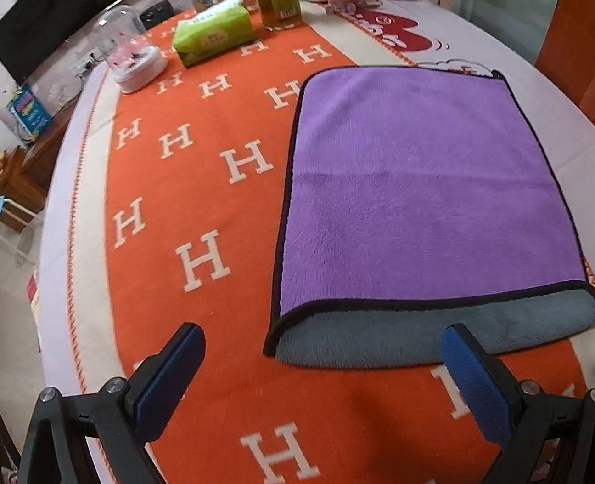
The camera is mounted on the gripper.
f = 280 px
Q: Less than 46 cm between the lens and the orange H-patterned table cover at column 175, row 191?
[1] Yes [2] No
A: [1] Yes
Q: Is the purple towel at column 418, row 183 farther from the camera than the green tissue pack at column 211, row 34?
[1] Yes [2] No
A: [2] No
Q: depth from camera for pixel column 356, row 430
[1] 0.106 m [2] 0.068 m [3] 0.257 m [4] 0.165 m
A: [4] 0.165 m
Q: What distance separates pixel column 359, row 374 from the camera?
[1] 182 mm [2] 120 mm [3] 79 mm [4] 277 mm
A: [1] 182 mm
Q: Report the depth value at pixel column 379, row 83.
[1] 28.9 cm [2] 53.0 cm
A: [1] 28.9 cm
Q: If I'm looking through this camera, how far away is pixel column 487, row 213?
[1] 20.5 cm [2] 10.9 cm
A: [1] 20.5 cm
